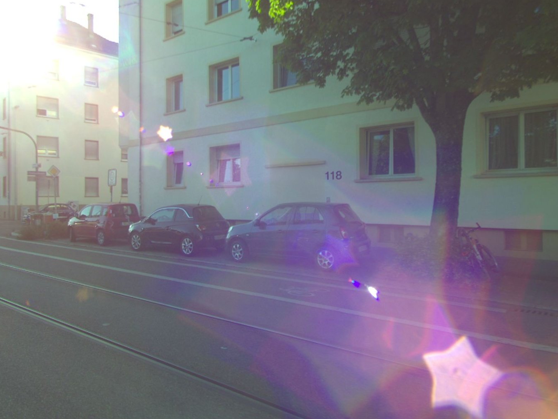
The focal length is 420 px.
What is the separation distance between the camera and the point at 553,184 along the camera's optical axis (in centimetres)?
995

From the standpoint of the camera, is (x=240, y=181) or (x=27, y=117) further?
(x=27, y=117)

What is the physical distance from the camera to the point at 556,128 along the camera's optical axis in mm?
10333

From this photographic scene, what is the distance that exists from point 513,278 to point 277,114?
8343 mm

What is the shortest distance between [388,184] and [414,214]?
3.50ft

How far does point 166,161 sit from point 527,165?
1281cm

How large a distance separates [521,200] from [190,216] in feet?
27.1

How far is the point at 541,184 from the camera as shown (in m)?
10.1

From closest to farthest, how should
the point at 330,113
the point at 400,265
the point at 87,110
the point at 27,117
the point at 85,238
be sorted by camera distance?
the point at 400,265 < the point at 330,113 < the point at 85,238 < the point at 27,117 < the point at 87,110

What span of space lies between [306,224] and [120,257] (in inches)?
215

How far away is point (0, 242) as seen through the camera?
15.7 metres

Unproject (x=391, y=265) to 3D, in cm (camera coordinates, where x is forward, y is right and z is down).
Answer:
(879, 224, 110)

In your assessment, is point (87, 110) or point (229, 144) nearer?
point (229, 144)

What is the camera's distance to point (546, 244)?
33.5ft

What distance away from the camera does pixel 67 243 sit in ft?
50.7

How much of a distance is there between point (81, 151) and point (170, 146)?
20.9 meters

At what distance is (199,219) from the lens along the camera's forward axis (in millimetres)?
11801

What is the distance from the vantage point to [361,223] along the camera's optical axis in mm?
9864

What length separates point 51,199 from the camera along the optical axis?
32.4 metres

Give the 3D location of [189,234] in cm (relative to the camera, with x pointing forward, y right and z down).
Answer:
(1168, -255, 70)

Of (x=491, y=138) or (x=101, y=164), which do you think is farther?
(x=101, y=164)

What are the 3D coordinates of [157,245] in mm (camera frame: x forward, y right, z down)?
(12449, -3737, 1084)

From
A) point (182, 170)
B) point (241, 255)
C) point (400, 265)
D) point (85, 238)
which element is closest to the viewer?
point (400, 265)
